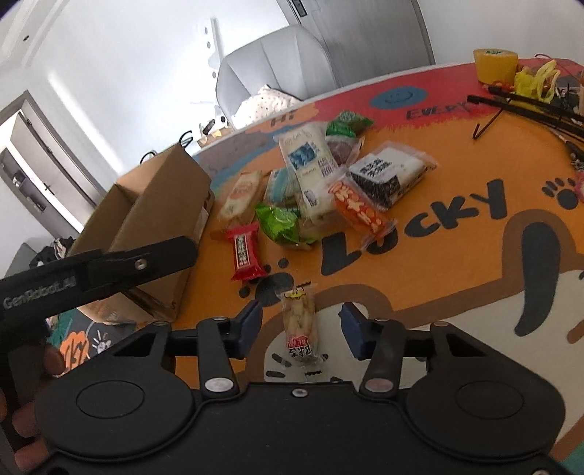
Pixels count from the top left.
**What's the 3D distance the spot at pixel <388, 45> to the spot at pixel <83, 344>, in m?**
2.147 m.

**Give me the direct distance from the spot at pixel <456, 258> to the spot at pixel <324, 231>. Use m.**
0.114 m.

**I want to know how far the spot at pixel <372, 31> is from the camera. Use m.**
1.405 m.

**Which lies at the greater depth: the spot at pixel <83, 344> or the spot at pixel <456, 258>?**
The spot at pixel <83, 344>.

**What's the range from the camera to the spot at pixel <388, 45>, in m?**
1.466 m.

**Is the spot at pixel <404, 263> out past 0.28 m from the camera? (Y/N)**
N.

